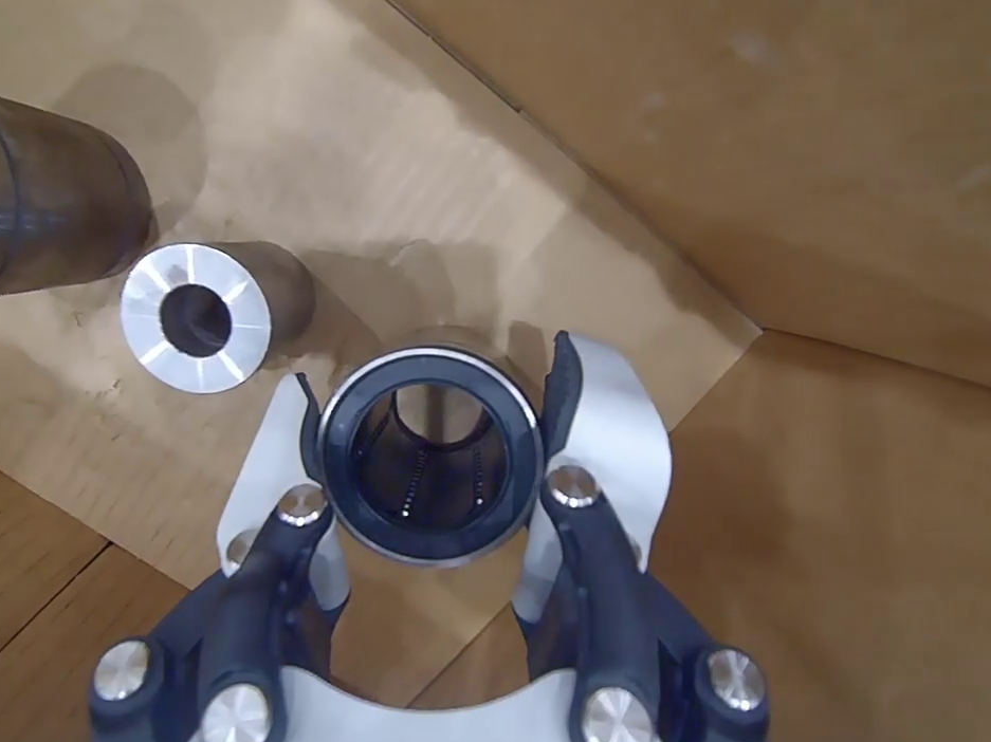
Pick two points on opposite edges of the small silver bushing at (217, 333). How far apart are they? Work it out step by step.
Real span ≈ 3.7 cm
Endpoints: (216, 245), (219, 392)
Span in the image = √((219 − 216)² + (392 − 245)²) = 147 px
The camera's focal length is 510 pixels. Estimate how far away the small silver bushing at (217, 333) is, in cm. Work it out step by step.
Depth = focal length × real span ÷ span in the image = 510 × 3.7 ÷ 147 = 12.8 cm
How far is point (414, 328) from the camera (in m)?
0.174
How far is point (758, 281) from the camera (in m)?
0.141
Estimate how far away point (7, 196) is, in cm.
10.5
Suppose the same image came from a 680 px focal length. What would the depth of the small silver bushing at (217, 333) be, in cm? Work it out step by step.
Depth = focal length × real span ÷ span in the image = 680 × 3.7 ÷ 147 = 17.1 cm
